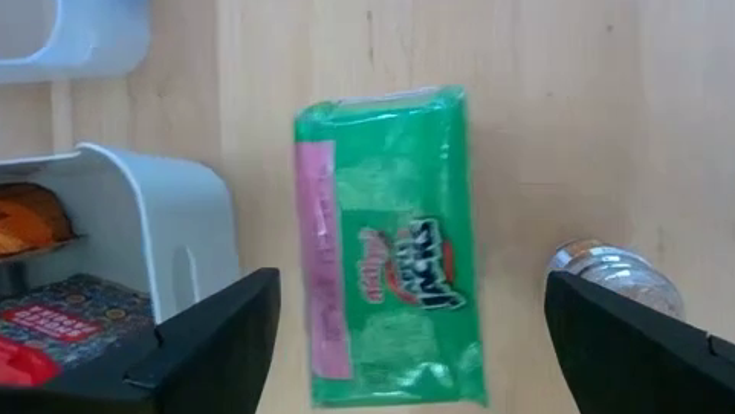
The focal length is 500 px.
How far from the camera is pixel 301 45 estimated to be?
229 millimetres

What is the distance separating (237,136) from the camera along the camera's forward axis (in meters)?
0.239

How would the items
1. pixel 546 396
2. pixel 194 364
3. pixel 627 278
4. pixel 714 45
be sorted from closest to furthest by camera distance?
pixel 194 364 < pixel 627 278 < pixel 714 45 < pixel 546 396

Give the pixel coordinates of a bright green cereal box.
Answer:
(390, 249)

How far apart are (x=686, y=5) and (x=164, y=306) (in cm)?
23.5

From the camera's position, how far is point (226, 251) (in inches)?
9.00

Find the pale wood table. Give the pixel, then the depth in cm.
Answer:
(605, 64), 20.9 cm

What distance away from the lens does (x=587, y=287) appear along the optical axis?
95mm

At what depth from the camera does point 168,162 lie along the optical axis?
205 mm

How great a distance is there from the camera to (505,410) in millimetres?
230

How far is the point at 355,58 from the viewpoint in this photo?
0.226m

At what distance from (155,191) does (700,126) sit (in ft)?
0.713

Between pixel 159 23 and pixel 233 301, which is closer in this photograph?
pixel 233 301

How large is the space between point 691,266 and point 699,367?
175 mm

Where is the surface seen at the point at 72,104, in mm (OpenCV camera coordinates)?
(-152, -53, 252)

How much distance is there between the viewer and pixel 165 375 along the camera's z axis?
0.201 ft

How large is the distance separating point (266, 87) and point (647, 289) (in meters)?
0.178

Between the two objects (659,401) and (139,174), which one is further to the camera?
(139,174)

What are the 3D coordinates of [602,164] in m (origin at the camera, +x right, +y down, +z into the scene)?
(0.101, -0.018, 0.213)
